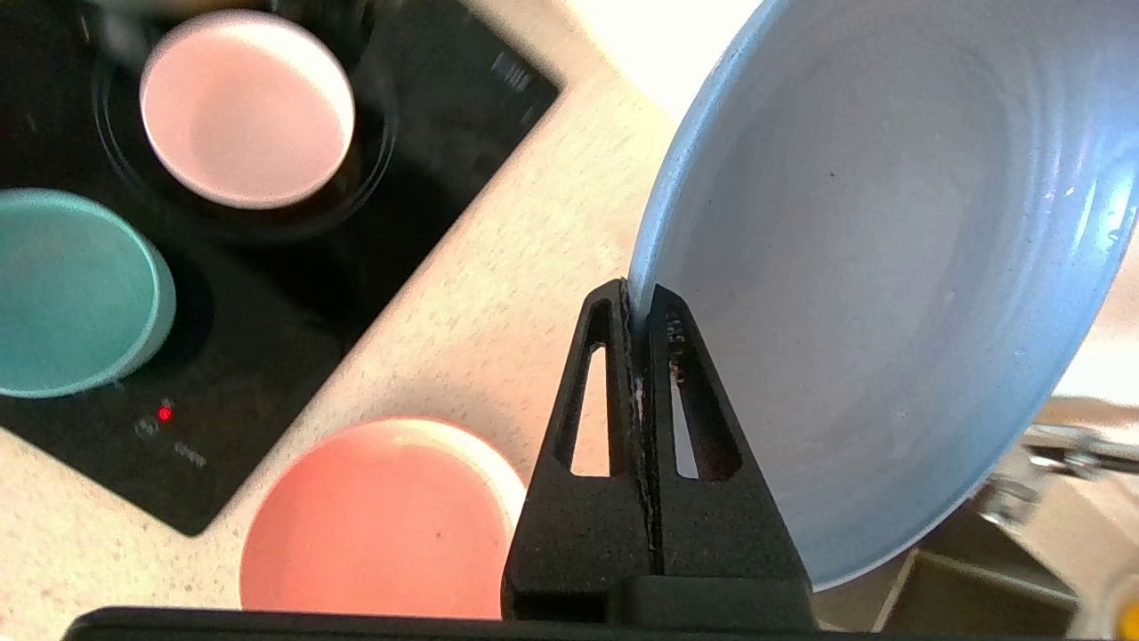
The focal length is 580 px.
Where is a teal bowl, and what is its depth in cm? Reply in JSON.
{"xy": [76, 294], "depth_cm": 38.1}
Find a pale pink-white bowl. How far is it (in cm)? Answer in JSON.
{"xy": [247, 107], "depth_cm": 40.3}
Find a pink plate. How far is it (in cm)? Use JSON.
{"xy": [383, 521], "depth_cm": 42.1}
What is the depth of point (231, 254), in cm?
41.6
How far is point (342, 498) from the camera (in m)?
0.412
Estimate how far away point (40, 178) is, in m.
0.388
